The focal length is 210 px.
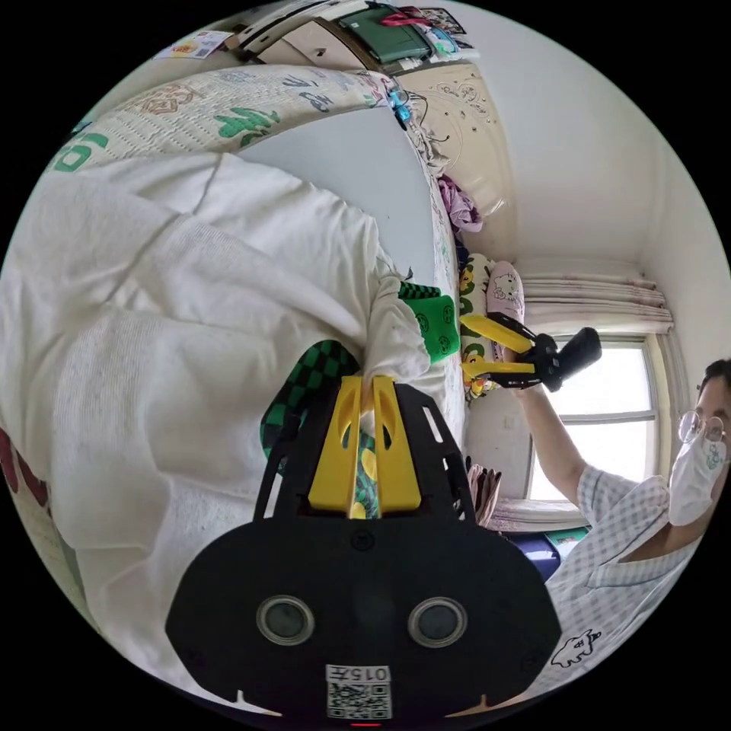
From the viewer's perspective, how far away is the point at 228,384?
0.095m

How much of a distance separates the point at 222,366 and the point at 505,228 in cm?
227.8

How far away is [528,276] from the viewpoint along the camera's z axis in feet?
5.258

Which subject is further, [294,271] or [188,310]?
[294,271]

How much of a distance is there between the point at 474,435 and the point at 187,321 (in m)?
1.866

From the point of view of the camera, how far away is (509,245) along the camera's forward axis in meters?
1.580

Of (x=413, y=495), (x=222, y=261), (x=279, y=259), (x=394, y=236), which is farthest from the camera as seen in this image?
(x=394, y=236)

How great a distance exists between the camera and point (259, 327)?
0.112 m

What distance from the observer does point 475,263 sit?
133.1 cm

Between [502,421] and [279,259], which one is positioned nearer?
[279,259]

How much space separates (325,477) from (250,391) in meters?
0.067

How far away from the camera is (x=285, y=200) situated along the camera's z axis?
0.117m

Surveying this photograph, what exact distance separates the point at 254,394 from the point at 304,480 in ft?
0.207

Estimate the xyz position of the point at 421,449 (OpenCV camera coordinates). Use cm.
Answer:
(2.0, 2.9, 7.7)

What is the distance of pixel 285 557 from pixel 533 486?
196.4 cm

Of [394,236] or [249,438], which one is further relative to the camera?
[394,236]

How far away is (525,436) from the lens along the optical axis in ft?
4.512

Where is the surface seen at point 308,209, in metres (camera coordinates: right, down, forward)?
(-0.049, -0.129, 0.136)

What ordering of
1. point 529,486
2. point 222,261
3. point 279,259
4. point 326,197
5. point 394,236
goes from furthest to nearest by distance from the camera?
point 529,486 > point 394,236 > point 326,197 > point 279,259 > point 222,261

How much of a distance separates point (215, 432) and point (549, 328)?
7.067 ft

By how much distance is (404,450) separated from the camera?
0.254 feet

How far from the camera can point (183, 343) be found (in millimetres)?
74

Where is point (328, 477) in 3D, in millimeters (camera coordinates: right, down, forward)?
(-14, 36, 68)
